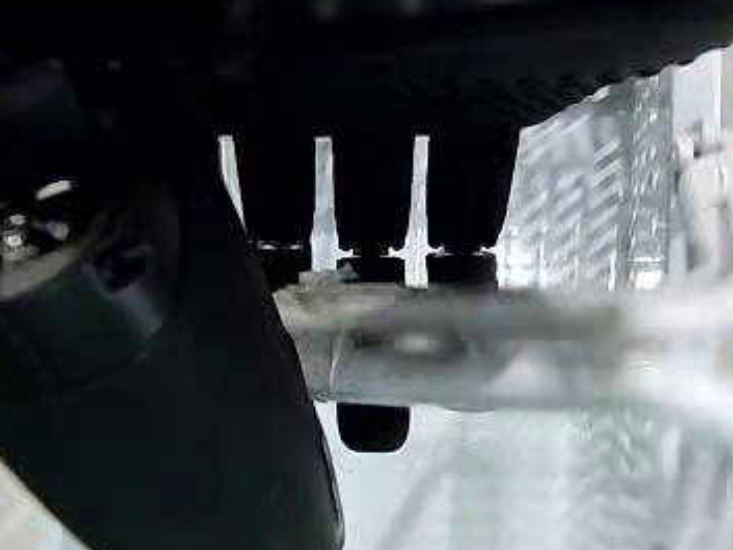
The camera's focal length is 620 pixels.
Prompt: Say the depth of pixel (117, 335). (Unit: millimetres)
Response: 58 millimetres

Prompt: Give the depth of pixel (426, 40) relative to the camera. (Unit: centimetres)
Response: 5.9 centimetres

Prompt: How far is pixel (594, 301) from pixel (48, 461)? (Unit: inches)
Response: 3.5 inches

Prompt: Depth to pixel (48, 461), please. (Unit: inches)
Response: 2.5 inches

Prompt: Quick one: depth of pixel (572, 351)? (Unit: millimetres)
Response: 114 millimetres

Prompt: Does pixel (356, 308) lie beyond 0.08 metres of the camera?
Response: Yes

